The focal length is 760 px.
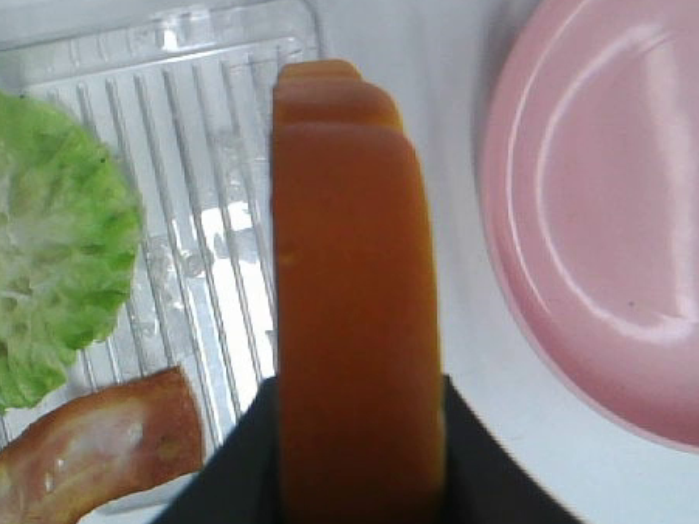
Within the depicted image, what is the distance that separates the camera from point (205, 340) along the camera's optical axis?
0.310 metres

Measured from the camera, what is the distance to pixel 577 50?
0.290m

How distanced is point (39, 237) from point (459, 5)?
182mm

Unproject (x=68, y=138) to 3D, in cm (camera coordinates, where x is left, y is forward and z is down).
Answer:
(10.6, 28.9, -4.7)

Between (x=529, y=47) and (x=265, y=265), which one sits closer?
(x=529, y=47)

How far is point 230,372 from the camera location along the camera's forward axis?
0.312 metres

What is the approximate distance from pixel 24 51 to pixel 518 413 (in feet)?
0.793

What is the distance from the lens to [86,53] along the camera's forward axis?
0.290 m

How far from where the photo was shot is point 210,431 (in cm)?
31.5

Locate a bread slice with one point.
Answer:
[352, 262]

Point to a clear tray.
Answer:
(230, 24)

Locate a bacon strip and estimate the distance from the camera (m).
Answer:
(50, 487), 0.283 m

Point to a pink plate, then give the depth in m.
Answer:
[664, 200], 0.304 m

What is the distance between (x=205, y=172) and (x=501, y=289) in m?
0.123

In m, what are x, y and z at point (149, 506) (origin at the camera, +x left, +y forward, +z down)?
(0.082, 0.319, 0.099)

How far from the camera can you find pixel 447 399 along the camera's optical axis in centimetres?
10.7

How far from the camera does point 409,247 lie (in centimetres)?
8.2

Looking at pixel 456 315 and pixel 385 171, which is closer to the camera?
pixel 385 171

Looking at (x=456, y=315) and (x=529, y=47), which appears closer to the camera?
(x=529, y=47)

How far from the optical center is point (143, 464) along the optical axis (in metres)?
0.309

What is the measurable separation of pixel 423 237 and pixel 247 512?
1.34 inches
